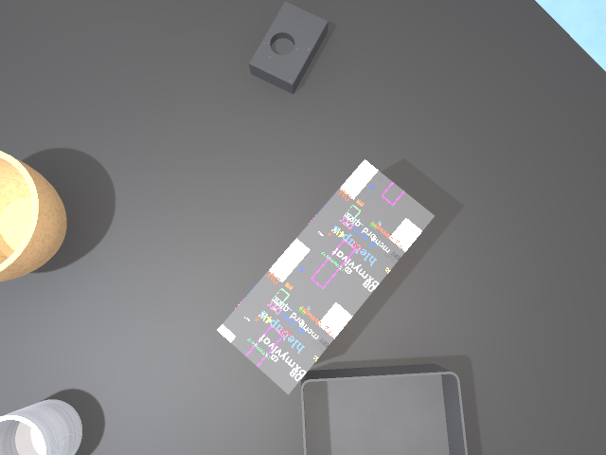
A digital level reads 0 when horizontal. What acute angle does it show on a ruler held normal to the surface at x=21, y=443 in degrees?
approx. 89°
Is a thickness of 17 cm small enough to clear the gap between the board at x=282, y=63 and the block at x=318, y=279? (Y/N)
N
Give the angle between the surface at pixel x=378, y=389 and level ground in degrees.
approx. 0°
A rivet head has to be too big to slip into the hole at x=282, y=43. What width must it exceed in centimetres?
approx. 2 cm
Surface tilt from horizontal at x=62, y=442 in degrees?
approx. 89°
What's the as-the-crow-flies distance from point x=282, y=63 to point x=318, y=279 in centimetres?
approx. 19 cm
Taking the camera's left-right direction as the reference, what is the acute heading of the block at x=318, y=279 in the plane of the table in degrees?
approx. 49°
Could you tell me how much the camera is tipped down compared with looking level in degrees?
approx. 81°
